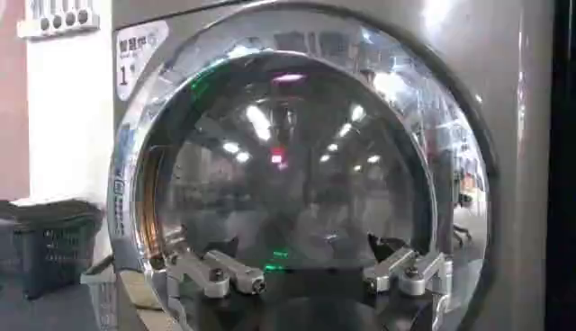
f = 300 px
**What's the length of the vector from the door at (296, 153) to pixel (334, 198)? Give it in cm.**
8.1

**I need the depth offset of pixel (133, 43) relative to pixel (323, 119), please. Give it in cm.**
12.0

**Work out how far pixel (152, 52) is from the camera's viewpoint. Give it in cm.**
50.9

**Pixel (323, 119) is how far from pixel (301, 174)? Give it in cm.**
7.9

**The door at (296, 153) is how far from the camera? Give it in cm.**
41.5

**How far from the camera would you say pixel (334, 198) is? Give it in cm.**
39.5

